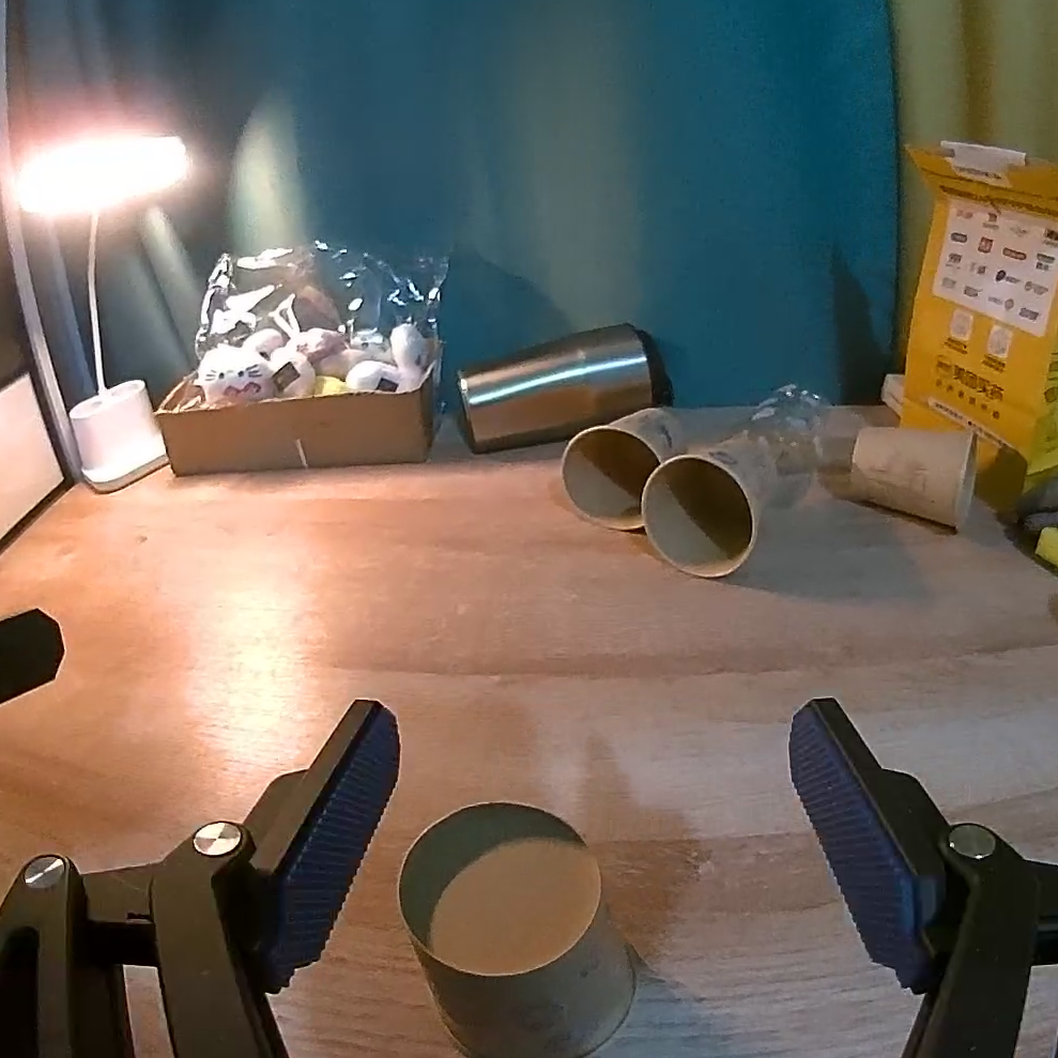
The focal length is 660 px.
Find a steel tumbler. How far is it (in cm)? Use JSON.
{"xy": [563, 386], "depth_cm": 52.3}
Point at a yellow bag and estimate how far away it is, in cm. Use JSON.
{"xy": [994, 306], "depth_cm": 39.5}
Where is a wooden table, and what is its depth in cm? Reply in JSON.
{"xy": [496, 602], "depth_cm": 38.0}
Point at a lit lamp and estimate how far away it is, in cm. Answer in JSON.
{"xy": [107, 174], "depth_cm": 38.6}
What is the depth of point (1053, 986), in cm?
16.2
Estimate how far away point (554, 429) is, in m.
0.54
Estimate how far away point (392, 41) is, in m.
0.43
